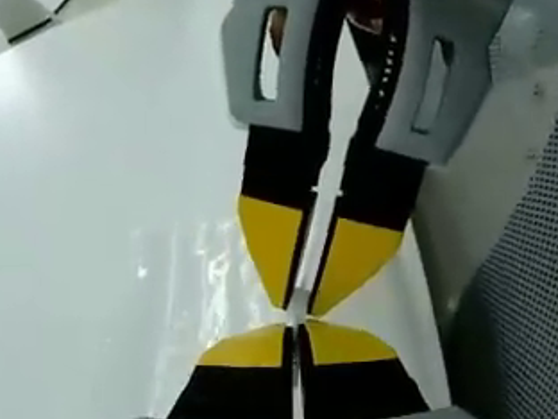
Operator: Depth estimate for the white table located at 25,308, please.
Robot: 288 millimetres
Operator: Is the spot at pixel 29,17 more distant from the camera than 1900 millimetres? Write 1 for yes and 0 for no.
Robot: 1
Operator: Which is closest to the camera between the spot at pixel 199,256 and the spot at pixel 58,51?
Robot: the spot at pixel 199,256
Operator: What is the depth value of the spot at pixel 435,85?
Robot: 93 millimetres
